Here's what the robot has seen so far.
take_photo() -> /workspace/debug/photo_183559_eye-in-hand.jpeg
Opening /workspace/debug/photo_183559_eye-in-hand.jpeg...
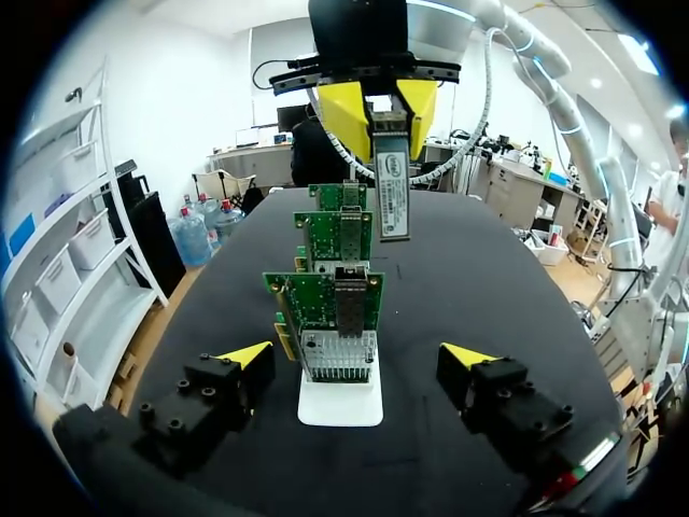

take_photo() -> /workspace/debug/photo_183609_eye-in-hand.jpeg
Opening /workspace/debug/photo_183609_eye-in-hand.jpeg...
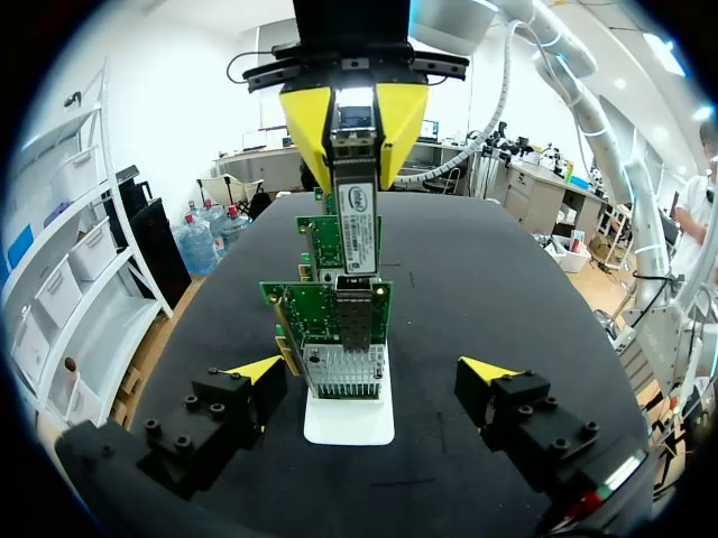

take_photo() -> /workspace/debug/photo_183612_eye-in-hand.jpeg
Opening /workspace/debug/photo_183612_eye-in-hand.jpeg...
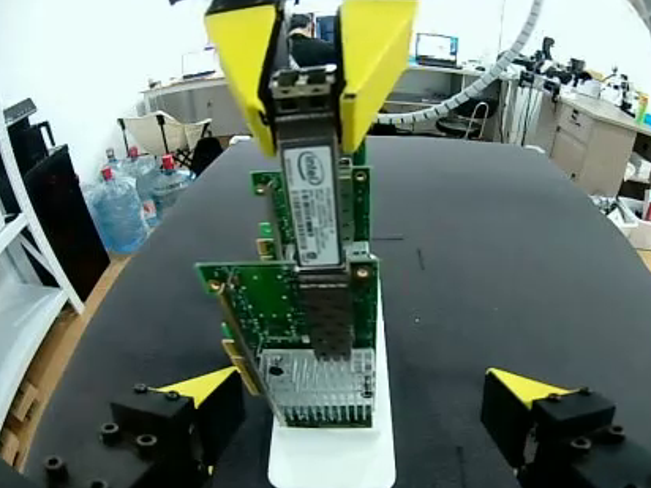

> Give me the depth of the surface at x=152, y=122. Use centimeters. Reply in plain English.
Seen from the camera, the surface at x=152, y=122 lies at a depth of 175.8 cm.
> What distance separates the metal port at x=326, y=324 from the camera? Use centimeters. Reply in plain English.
The metal port at x=326, y=324 has a depth from the camera of 11.5 cm.
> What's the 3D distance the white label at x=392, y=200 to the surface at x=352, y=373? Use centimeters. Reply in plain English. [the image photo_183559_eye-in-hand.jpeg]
The white label at x=392, y=200 and the surface at x=352, y=373 sit about 13.8 cm from each other.
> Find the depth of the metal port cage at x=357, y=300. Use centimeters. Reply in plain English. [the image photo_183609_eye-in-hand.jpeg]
The camera is separated from the metal port cage at x=357, y=300 by 10.3 cm.
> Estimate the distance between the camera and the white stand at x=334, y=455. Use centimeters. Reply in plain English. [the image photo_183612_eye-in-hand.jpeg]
Seen from the camera, the white stand at x=334, y=455 lies at a depth of 18.1 cm.
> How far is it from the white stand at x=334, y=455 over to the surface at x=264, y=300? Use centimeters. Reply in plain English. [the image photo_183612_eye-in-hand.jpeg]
Measured point to point, the white stand at x=334, y=455 and the surface at x=264, y=300 are 13.0 cm apart.
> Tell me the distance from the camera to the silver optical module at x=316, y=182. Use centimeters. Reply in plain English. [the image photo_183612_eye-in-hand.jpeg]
The silver optical module at x=316, y=182 has a depth from the camera of 9.2 cm.
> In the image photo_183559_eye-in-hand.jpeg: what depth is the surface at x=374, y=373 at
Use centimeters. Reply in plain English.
The surface at x=374, y=373 sits 21.4 cm from the camera.
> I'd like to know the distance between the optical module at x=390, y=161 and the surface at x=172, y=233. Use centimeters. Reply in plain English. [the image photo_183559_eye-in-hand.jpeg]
The Euclidean distance from the optical module at x=390, y=161 to the surface at x=172, y=233 measures 194.5 cm.
